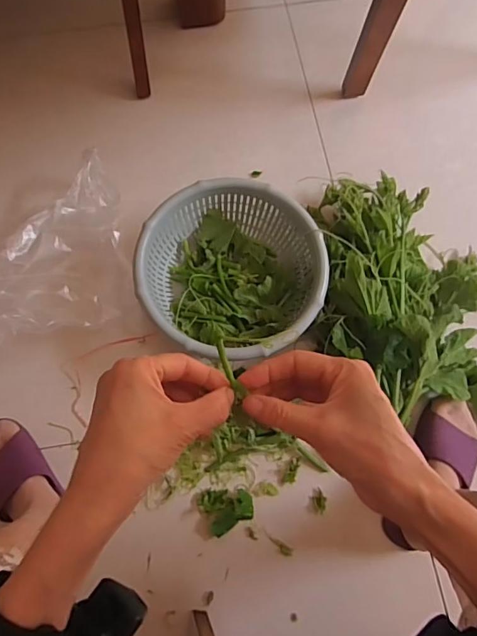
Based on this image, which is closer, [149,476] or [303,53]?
[149,476]

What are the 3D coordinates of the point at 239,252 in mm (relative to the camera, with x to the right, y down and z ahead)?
(0, -111, 802)

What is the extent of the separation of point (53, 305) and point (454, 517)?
62.4cm

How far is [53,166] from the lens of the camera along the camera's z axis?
0.880 m

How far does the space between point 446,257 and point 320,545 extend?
0.516m

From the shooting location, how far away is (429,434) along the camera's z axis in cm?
72.9

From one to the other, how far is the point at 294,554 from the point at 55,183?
740 millimetres

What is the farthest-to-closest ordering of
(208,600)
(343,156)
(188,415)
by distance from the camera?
1. (343,156)
2. (208,600)
3. (188,415)

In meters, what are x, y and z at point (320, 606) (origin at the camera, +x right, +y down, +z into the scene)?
(0.113, 0.400, 0.693)

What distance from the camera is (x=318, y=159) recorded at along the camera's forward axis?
0.910 metres

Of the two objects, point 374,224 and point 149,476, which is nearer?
point 149,476

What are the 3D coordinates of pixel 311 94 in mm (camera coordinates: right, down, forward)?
(143, -450, 956)

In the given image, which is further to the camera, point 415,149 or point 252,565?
point 415,149

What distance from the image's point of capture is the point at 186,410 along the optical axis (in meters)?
0.295

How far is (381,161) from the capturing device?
2.981 feet

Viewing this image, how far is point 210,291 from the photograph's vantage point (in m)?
0.768

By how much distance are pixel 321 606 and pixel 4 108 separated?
1010 mm

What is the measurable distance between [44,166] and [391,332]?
2.239ft

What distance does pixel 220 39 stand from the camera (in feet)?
3.256

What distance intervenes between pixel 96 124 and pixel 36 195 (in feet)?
0.624

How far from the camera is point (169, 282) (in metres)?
0.794

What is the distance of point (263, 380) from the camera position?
33.6 centimetres

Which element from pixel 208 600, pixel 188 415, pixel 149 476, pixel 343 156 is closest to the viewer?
pixel 149 476
